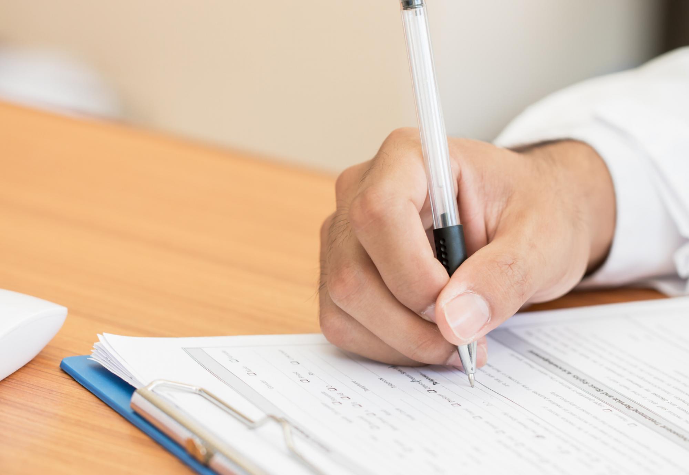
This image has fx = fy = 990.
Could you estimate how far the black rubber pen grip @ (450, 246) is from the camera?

The camera sees the black rubber pen grip @ (450, 246) at a depth of 32.4 centimeters.

